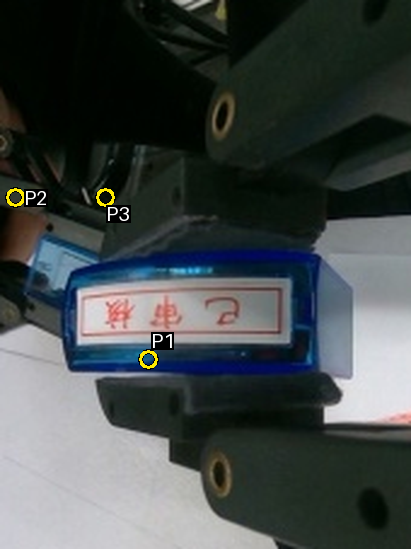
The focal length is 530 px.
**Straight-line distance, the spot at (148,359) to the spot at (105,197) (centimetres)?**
81.7 cm

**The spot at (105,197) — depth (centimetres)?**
88.9 cm

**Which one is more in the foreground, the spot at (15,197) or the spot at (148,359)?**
the spot at (148,359)

